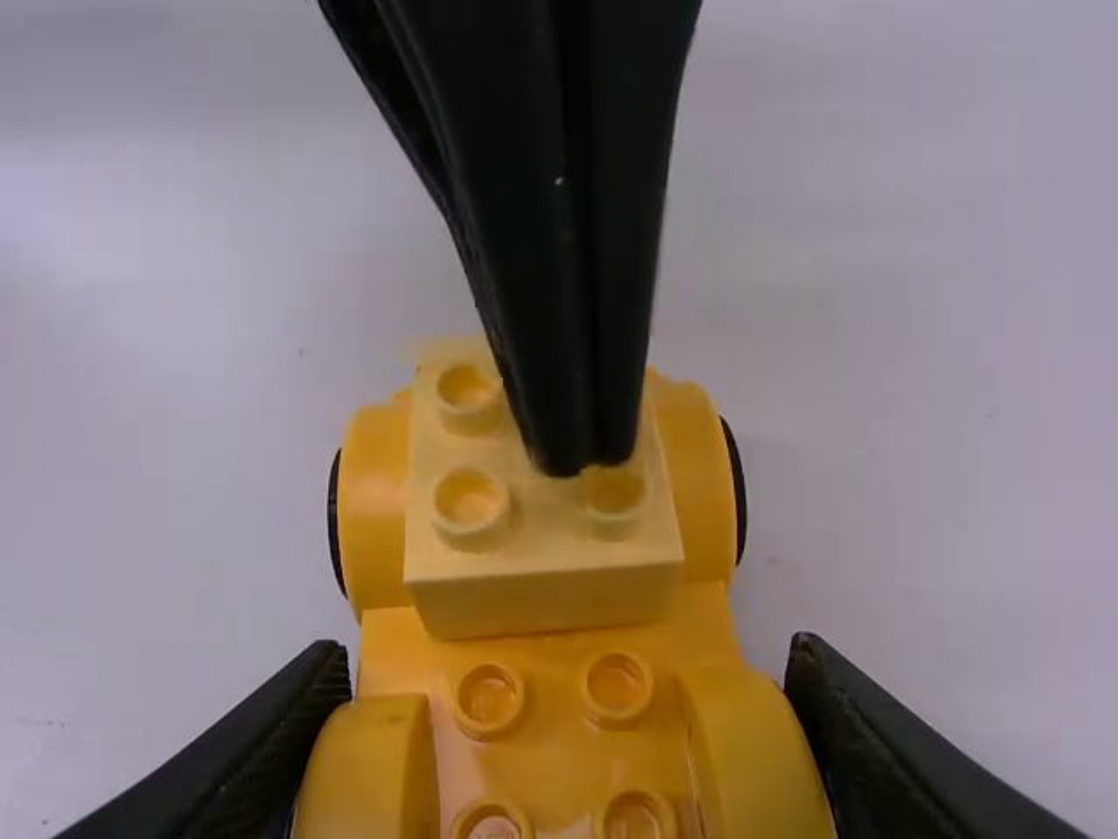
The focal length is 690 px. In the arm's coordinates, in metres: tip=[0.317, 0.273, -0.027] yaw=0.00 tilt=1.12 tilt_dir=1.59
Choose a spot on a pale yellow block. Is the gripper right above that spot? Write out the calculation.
Pale yellow block: at (544, 593)
Going straight down, the gripper lands at: (566, 678)
Offset right in the image ~ -0.002 m
Offset up in the image ~ 0.004 m
Image right, in the arm's axes = (cos(yaw), sin(yaw)) = (cos(0.00), sin(0.00)) = (1.000, 0.000)
Image up, in the arm's axes = (-sin(yaw), cos(yaw)) = (0.000, 1.000)
Move = offset right * image right + offset up * image up = -0.002 * (1.000, 0.000) + 0.004 * (0.000, 1.000) = (-0.002, 0.004) m
Target = tip + move = (0.317, 0.273) + (-0.002, 0.004) = (0.315, 0.277) m
Length of the move = sqrt((-0.002)**2 + 0.004**2) = 0.004 m
Lined up (within 0.02 m)? 0.004 < 0.02, so yes
